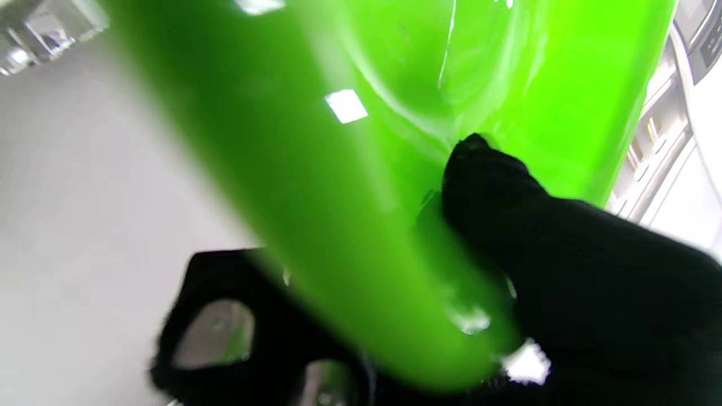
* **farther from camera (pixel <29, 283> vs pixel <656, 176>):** pixel <656, 176>
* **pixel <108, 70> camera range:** 26 cm
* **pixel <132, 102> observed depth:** 27 cm
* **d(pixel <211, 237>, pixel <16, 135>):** 17 cm
